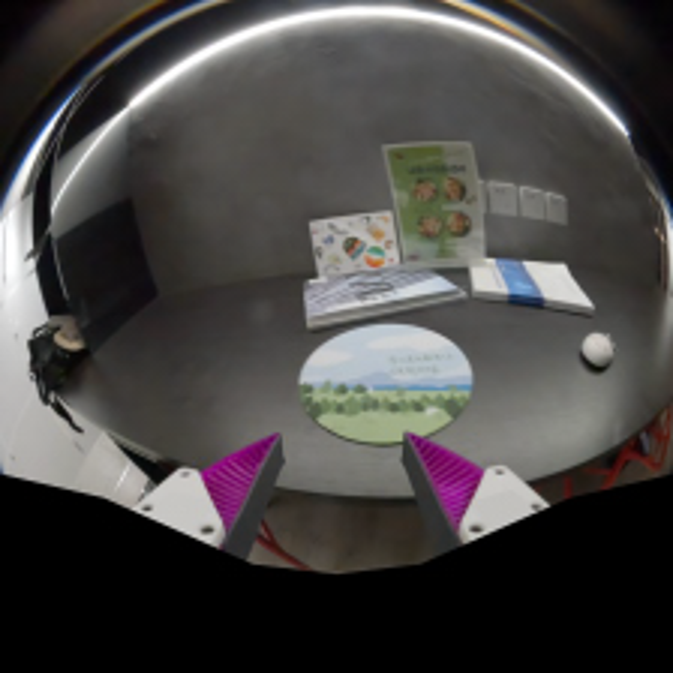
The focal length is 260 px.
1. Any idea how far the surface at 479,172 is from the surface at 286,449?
73.0 cm
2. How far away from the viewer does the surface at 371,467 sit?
21.7 cm
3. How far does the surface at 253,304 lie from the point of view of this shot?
59.9 cm
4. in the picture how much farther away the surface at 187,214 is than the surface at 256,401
37.6 cm
